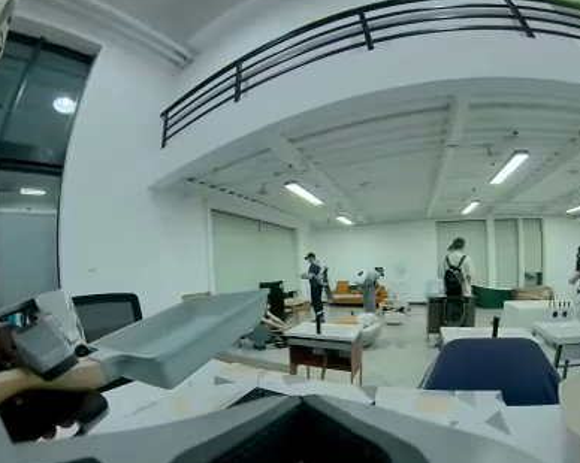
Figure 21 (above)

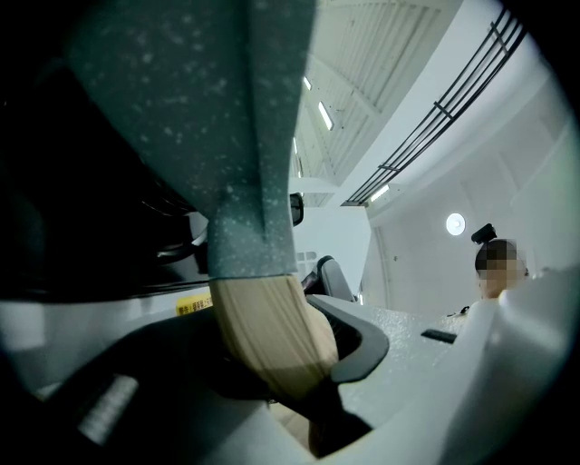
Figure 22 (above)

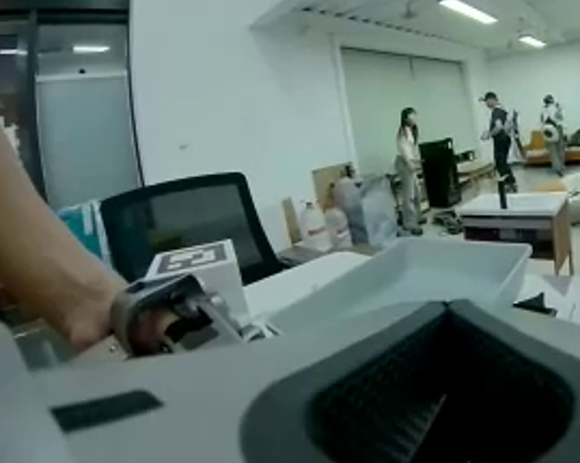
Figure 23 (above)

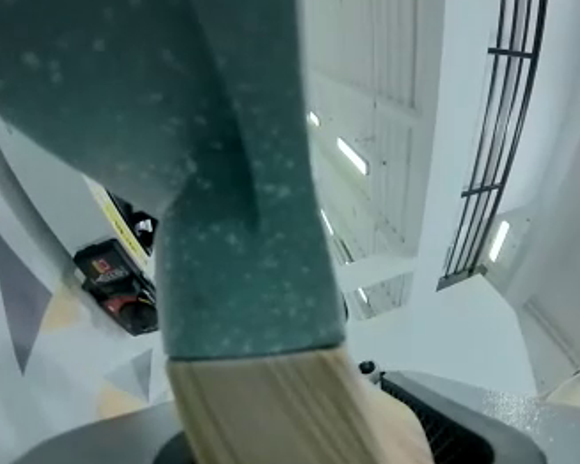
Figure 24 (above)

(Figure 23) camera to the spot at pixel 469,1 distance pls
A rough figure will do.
Around 2.4m
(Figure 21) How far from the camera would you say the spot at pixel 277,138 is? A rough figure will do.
Around 2.6m
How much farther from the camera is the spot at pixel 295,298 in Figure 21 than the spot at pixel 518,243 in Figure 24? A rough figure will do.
2.6m
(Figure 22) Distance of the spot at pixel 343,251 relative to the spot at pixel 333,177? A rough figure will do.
Around 1.8m
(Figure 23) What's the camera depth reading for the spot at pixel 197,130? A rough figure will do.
Around 3.2m
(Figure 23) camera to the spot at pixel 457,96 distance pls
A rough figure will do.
Around 5.2m
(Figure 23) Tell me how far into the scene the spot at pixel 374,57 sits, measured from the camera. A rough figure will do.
Around 4.2m
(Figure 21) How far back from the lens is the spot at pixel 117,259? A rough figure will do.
Around 2.6m
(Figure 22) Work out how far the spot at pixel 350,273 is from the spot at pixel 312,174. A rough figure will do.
Around 3.5m
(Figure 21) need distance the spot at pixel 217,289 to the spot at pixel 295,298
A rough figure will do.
Around 2.6m
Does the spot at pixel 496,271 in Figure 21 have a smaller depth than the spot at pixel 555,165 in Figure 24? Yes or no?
No
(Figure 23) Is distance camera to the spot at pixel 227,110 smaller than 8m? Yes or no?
Yes
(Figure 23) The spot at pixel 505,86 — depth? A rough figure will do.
Around 4.7m
